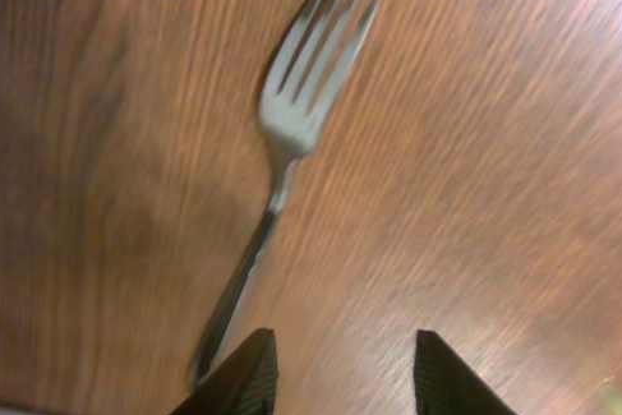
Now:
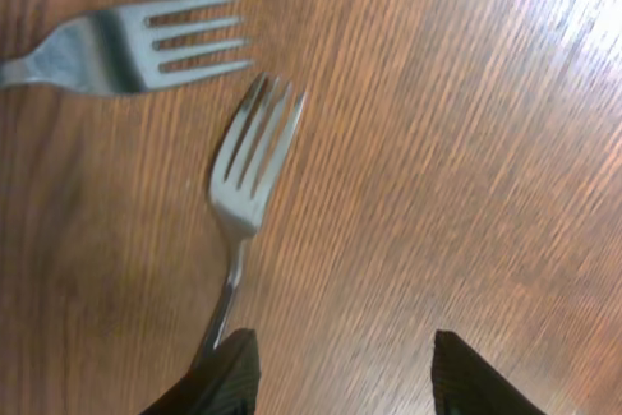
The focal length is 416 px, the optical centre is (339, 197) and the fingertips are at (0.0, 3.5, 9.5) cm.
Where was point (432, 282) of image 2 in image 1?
[485, 227]
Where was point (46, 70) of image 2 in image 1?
out of view
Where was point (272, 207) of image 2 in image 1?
[326, 127]
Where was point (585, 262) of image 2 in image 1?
out of view
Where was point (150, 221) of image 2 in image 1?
[193, 133]
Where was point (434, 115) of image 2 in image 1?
[519, 37]
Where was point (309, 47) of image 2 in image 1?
out of view
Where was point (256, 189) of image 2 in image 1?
[313, 105]
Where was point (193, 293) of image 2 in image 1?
[233, 216]
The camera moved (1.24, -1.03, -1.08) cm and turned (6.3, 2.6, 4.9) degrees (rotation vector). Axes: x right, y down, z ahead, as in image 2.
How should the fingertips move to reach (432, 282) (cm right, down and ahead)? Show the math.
Match in image 1: (485, 227)
Lens distortion: small
With the camera's turn undone = (485, 227) rotated by (-6.3, -2.6, -4.9) degrees = (470, 261)
Shift in x = 470 − 432 = 38 px
Pixels from centre = 470 − 339 = 131 px
Depth = (focal length × move right − pixels from centre × move ahead) ÷ shift = (416 × 1.24 − 131 × (-1.08)) ÷ 38 = (515.84 − (-141.48)) ÷ 38 = 657.32 ÷ 38 = 17.3 cm
Right of the camera = (x − centre x) × depth ÷ focal length = (432 − 339) × 17.3 ÷ 416 = 3.9 cm
Down from the camera = (y − centre y) × depth ÷ focal length = (282 − 197) × 17.3 ÷ 416 = 3.5 cm
Offset = (right, down, depth) − fingertips = (3.9, 3.5, 17.3) − (0.0, 3.5, 9.5) = (3.9, 0.0, 7.8) cm
If I closed now, would that point be between the fingertips? no
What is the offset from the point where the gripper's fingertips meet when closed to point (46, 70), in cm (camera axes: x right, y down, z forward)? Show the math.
Match in image 1: out of view, so can't triangulate
Depth ≈ 13.1 cm
Right of the camera ≈ -9.4 cm
Down from the camera ≈ -4.1 cm
Offset = (right, down, depth) − fingertips = (-9.4, -4.1, 13.1) − (0.0, 3.5, 9.5) = (-9.4, -7.6, 3.6) cm
If I closed now, would that point be between the fingertips? no
